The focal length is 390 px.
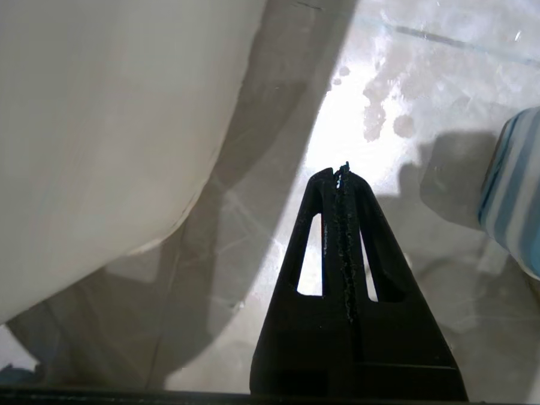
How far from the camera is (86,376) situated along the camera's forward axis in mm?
509

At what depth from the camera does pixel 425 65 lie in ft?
1.108

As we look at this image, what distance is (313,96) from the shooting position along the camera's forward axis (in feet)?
1.218

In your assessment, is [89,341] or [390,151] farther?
[89,341]

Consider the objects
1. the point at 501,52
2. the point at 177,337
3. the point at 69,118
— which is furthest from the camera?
the point at 177,337

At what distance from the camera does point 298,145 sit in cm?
38.3

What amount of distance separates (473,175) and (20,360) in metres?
0.601

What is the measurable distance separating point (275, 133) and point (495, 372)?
319mm

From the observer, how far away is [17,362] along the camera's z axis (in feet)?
1.774

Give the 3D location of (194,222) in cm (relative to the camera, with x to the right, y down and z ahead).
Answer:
(-8.2, 2.1, 43.0)

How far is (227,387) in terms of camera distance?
1.486 feet

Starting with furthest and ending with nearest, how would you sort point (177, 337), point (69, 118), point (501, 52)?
1. point (177, 337)
2. point (501, 52)
3. point (69, 118)

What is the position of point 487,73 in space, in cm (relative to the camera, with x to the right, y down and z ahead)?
(19.0, -11.3, 32.4)

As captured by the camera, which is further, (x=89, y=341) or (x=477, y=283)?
(x=89, y=341)

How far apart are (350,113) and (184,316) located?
292mm

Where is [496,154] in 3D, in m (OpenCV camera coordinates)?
(0.190, -0.040, 0.311)

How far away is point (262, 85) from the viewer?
38.5cm

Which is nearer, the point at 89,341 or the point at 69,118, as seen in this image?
the point at 69,118

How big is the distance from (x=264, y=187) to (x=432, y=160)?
16.6 cm

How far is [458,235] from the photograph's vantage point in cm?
35.2

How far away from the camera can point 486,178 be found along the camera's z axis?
1.068 feet

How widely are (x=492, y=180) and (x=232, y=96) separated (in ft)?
0.802

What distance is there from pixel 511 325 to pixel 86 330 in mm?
483
